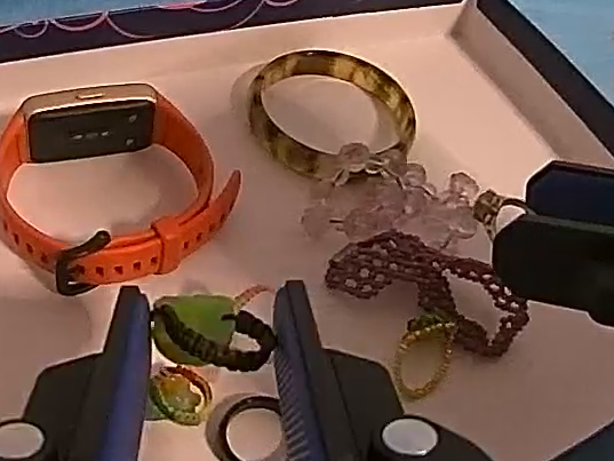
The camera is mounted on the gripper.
Ignore everything else; how wide is the orange watch at column 103, row 118? Report lengths in m. Reply in plain English.
=> Best guess: 0.068 m.
Depth of the orange watch at column 103, row 118 from the viewer? Report lengths in m. Reply in plain English.
=> The depth is 0.219 m.
